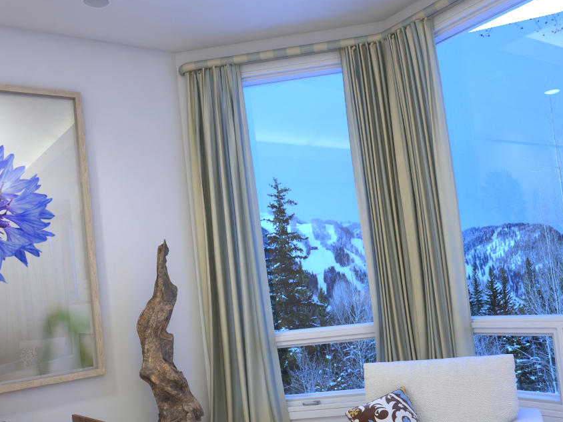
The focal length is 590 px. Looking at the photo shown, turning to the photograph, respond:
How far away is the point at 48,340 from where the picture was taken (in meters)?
2.87

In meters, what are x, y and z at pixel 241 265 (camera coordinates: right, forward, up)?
(-0.22, 3.26, -0.30)

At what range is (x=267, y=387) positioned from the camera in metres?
3.18

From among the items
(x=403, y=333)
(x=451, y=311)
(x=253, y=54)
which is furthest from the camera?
(x=253, y=54)

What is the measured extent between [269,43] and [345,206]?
103 cm

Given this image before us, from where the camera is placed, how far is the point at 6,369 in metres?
2.74

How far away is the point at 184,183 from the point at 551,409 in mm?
2236

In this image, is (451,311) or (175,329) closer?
(451,311)

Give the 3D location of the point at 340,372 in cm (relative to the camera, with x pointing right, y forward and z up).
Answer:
(33, 322, -90)

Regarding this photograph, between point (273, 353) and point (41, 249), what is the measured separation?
4.35 ft

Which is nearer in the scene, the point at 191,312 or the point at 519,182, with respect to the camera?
the point at 519,182

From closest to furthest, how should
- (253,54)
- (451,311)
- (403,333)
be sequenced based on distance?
(451,311) → (403,333) → (253,54)

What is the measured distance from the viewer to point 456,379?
2356mm

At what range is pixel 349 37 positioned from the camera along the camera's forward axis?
340 cm

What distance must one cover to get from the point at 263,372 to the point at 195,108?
5.04 ft

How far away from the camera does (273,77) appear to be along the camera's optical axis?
3.47 m

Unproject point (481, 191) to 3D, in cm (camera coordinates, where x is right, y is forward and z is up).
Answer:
(100, 294, 10)

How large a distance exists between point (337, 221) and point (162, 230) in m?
0.99

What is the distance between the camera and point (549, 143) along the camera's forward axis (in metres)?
2.64

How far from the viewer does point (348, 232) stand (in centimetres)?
336

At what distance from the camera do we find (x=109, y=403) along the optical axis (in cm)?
299

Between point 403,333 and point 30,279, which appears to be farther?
point 403,333

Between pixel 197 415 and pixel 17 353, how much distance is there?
91 centimetres
